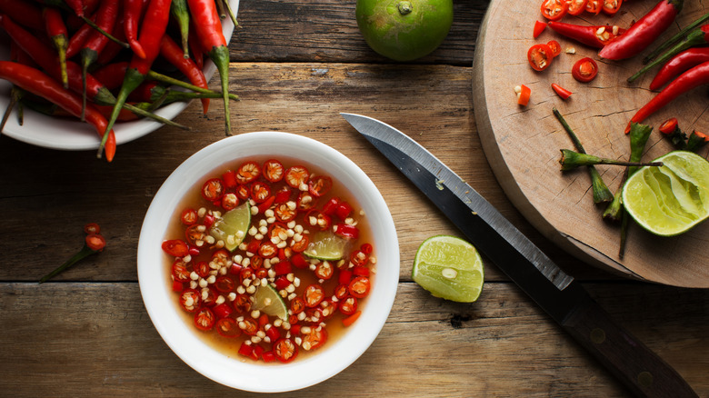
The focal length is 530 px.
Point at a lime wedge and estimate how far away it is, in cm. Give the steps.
Pixel: (669, 194)
Endpoints: (633, 218), (708, 168)
Span in the image = √((708 - 633)² + (218 - 168)²) = 90 px
Real span ≈ 4.3 cm
Depth = focal length · real span / span in the image = 530 · 4.3 / 90 = 25.3 cm
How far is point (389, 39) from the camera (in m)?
0.257
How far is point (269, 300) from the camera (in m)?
0.271
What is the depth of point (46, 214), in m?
0.281
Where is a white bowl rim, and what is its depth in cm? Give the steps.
Pixel: (234, 363)
Endpoints: (159, 191), (370, 343)
Span in the image = √((370 - 159)² + (343 - 191)²) = 260 px
Real span ≈ 12.7 cm
Depth = focal length · real span / span in the image = 530 · 12.7 / 260 = 25.9 cm
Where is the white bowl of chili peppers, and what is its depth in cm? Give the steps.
Pixel: (268, 261)
Endpoints: (139, 250), (397, 273)
Span in the image = √((397 - 139)² + (273 - 250)²) = 259 px
Real span ≈ 13.3 cm
Depth = focal length · real span / span in the image = 530 · 13.3 / 259 = 27.2 cm
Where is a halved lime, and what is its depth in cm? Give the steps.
Pixel: (449, 269)
Endpoints: (418, 249), (482, 289)
Span in the image = √((482 - 418)² + (289 - 249)²) = 75 px
Real span ≈ 3.9 cm
Depth = focal length · real span / span in the image = 530 · 3.9 / 75 = 27.6 cm
